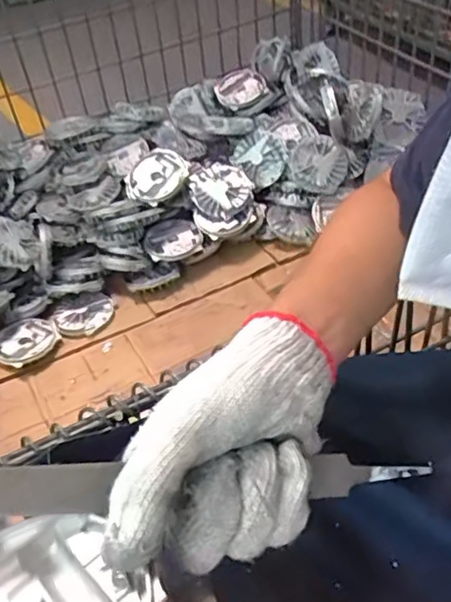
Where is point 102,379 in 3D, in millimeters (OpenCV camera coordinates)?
(-202, 129, 959)

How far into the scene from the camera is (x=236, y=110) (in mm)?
1318

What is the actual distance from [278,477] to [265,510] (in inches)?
0.69

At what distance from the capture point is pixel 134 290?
3.462ft

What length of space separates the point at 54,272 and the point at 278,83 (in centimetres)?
65.1

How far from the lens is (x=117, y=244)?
1083 mm

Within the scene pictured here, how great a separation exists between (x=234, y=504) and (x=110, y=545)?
6.4 cm

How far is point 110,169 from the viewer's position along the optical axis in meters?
1.23

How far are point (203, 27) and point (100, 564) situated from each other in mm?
1273

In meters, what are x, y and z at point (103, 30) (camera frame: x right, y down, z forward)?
(-0.244, -0.539, 1.209)

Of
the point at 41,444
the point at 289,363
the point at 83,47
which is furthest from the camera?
the point at 83,47

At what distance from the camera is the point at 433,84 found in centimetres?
115.7

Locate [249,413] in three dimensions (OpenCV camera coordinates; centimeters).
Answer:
(1.2, 5.6, 28.8)

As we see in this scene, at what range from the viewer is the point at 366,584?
369mm

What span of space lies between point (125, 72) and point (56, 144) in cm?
21.1

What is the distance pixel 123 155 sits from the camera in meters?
1.25

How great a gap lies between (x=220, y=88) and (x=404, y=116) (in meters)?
0.41

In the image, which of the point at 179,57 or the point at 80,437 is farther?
the point at 179,57

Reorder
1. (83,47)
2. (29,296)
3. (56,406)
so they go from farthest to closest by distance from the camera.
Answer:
(83,47), (29,296), (56,406)

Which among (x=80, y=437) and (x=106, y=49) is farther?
(x=106, y=49)

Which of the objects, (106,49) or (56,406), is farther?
(106,49)

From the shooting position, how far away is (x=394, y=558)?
38.0cm

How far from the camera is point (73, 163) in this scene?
1.24m
